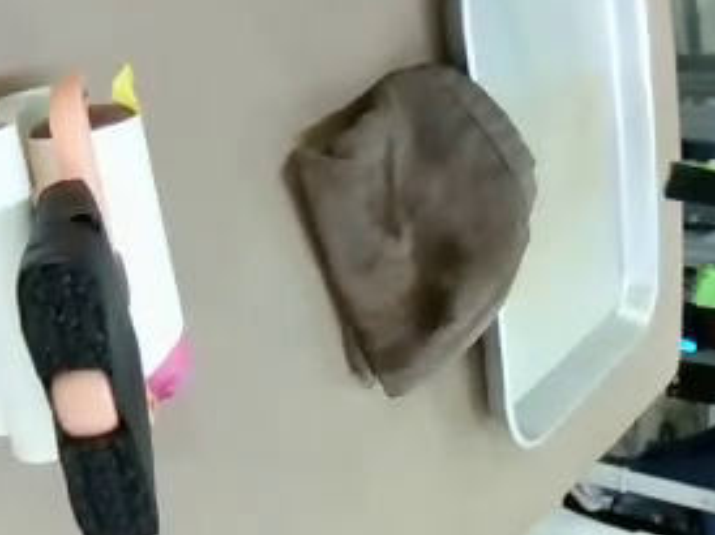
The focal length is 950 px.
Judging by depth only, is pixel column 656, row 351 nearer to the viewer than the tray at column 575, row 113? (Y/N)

N.

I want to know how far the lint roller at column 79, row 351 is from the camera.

21.5 centimeters.

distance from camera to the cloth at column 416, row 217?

54.7 centimeters.

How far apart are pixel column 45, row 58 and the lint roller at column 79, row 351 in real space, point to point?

20.0 centimeters.

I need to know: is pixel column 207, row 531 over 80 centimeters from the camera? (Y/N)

N.

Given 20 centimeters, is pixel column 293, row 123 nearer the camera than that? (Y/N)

N.

